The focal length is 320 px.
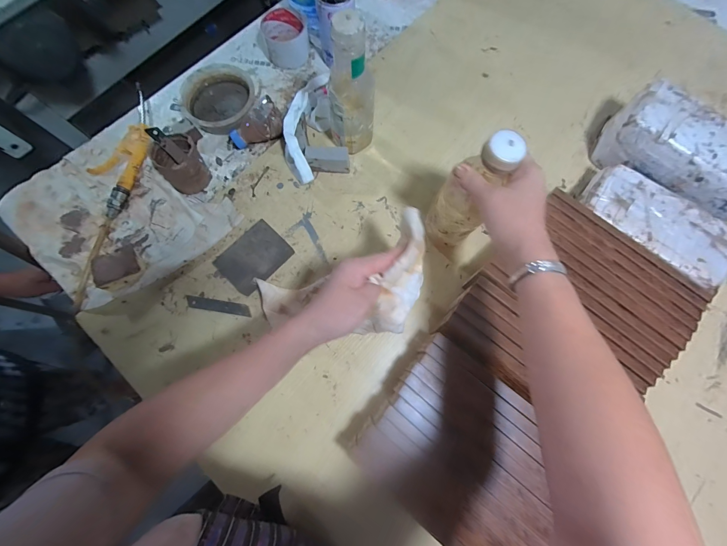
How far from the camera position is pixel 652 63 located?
0.604 m

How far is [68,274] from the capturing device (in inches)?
20.69

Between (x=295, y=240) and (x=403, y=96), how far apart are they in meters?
0.330

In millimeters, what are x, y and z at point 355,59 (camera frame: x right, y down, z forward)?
(-10, -261, 387)

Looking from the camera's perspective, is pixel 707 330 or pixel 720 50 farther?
pixel 720 50

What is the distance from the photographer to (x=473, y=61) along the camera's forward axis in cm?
59.6

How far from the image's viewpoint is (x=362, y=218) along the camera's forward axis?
517 millimetres

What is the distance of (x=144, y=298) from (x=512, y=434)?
1.797 feet

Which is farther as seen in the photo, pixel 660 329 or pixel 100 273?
pixel 100 273

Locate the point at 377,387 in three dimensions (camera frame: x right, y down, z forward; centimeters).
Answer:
(2.0, 16.5, 45.5)

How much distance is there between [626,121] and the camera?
1.550ft

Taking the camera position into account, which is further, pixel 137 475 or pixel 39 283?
pixel 39 283

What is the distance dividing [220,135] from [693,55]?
90.2cm

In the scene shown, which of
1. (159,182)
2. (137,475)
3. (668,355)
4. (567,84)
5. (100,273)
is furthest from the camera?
(567,84)

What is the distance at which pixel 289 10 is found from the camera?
0.582 m

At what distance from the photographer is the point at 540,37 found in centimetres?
61.2

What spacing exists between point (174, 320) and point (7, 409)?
0.478 meters

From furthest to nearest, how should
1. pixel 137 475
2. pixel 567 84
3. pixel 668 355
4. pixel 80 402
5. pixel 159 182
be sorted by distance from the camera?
1. pixel 80 402
2. pixel 567 84
3. pixel 159 182
4. pixel 668 355
5. pixel 137 475

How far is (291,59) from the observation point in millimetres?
609

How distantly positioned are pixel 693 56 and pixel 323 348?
0.881m

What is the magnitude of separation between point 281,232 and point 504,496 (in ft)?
1.498

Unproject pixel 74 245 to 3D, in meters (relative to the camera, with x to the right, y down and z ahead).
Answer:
(-0.484, -0.045, 0.528)

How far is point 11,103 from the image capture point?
0.888 m
